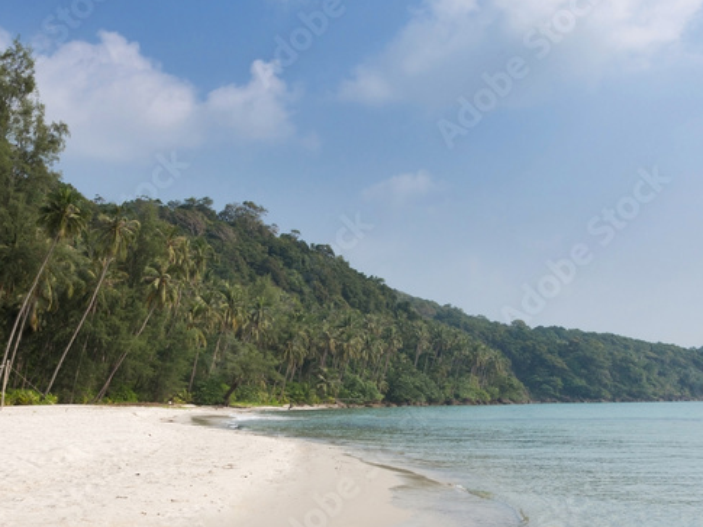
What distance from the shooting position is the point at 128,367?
60174 millimetres

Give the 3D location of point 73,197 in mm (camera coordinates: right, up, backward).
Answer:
(-14977, 3505, -42103)

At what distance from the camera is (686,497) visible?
50.0ft

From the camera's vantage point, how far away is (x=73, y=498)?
36.9 feet

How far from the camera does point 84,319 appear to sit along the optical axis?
171ft

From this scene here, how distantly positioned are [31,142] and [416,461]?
111 feet

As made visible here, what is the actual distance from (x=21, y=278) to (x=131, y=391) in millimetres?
20192

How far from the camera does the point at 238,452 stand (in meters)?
22.5

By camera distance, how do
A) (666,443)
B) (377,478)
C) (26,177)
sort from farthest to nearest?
(26,177) → (666,443) → (377,478)

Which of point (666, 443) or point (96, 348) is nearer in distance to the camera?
point (666, 443)

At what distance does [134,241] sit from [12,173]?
11829mm

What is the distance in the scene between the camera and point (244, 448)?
24347mm

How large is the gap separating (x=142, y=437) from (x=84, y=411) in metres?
15.8

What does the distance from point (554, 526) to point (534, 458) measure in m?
15.0

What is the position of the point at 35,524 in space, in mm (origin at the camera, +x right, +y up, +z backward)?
(-3742, -3150, -9116)

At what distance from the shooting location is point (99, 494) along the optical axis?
11.9m

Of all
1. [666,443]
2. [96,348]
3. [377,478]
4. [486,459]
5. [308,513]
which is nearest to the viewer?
[308,513]

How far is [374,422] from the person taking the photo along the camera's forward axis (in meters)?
59.3

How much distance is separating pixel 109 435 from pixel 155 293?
3526 cm

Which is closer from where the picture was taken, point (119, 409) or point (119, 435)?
point (119, 435)

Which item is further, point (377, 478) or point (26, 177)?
point (26, 177)

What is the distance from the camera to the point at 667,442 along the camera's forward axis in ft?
116

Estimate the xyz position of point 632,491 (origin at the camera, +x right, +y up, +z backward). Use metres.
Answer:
(6.56, -5.32, -16.39)
